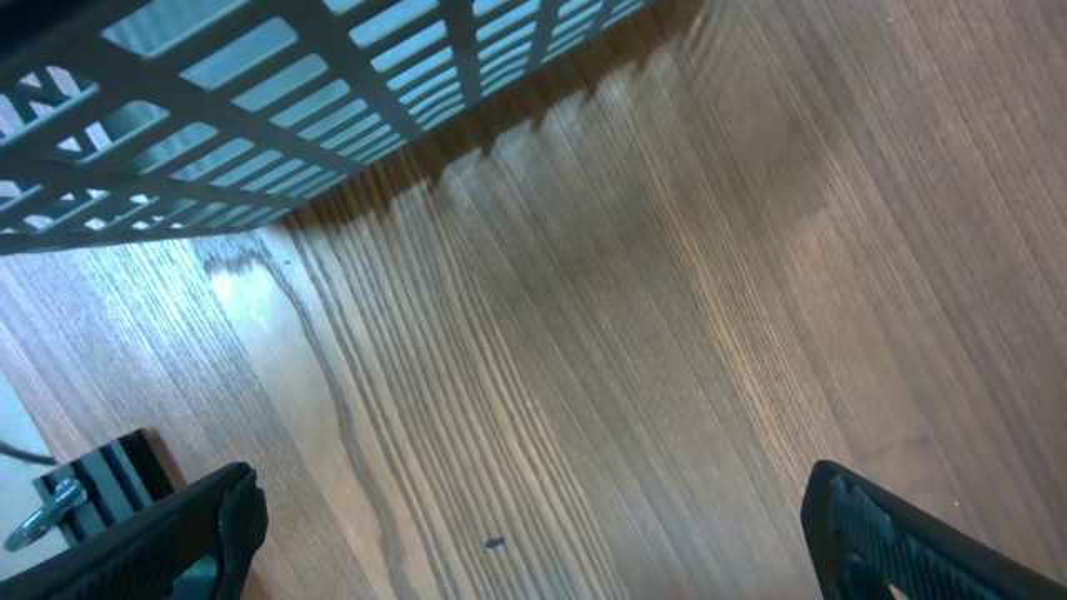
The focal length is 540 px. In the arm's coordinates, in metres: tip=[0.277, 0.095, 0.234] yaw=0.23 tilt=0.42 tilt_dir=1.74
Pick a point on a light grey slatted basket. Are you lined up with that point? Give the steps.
Light grey slatted basket: at (252, 84)
Where the gripper would land: (522, 342)
Gap right in the picture ≈ -0.073 m
Gap up in the picture ≈ 0.088 m
Picture right, in the arm's axes = (cos(yaw), sin(yaw)) = (cos(0.23), sin(0.23)) = (0.974, 0.228)
Picture up, in the arm's axes = (-sin(yaw), cos(yaw)) = (-0.228, 0.974)
Move = gap right × picture right + gap up × picture up = -0.073 × (0.974, 0.228) + 0.088 × (-0.228, 0.974) = (-0.091, 0.069) m
New position = tip + move = (0.277, 0.095) + (-0.091, 0.069) = (0.186, 0.164) m
Length of the move = √((-0.091)² + 0.069²) = 0.114 m
Lined up (within 0.02 m)? 0.114 ≥ 0.02, so no
